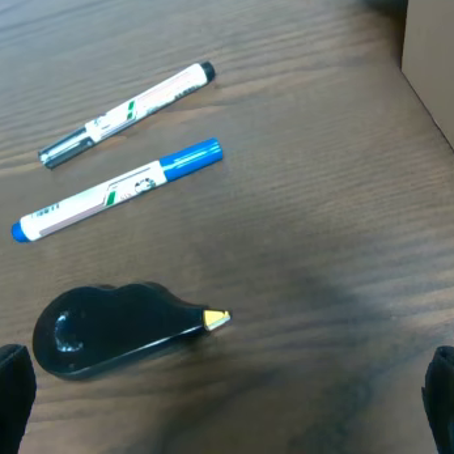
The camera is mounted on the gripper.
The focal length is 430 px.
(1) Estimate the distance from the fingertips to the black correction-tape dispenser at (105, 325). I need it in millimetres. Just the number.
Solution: 125
